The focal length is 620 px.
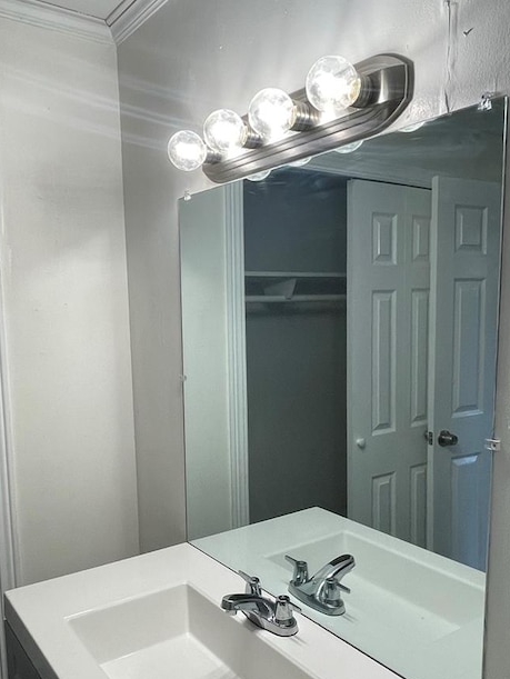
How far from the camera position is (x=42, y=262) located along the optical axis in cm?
180

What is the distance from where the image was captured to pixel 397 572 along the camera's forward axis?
116 cm

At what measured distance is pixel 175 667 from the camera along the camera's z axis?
131 centimetres

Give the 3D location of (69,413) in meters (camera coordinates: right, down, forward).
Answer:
(-0.56, 0.23, 1.85)

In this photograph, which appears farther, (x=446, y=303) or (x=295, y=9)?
(x=295, y=9)

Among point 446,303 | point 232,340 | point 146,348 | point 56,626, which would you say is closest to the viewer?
point 446,303

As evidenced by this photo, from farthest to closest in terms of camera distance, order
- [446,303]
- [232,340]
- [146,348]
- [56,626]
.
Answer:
[146,348] → [232,340] → [56,626] → [446,303]

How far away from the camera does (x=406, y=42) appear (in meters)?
1.04

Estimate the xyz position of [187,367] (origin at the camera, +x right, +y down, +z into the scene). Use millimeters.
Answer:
(-185, 78, 1693)

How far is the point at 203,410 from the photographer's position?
167 centimetres

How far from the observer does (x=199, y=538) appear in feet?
5.48

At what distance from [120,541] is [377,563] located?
40.3 inches

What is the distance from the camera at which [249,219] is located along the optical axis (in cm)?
150

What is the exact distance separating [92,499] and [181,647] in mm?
650

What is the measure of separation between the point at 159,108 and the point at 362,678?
1486mm

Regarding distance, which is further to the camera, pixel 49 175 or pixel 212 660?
pixel 49 175

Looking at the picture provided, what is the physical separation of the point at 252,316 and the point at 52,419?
72 centimetres

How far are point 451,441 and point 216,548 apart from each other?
2.68 feet

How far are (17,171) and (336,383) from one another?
1102 mm

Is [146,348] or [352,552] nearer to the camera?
[352,552]

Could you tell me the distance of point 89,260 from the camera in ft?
6.19

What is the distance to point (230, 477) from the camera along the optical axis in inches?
63.6

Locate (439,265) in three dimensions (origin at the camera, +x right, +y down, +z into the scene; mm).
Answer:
(306, -122, 1026)
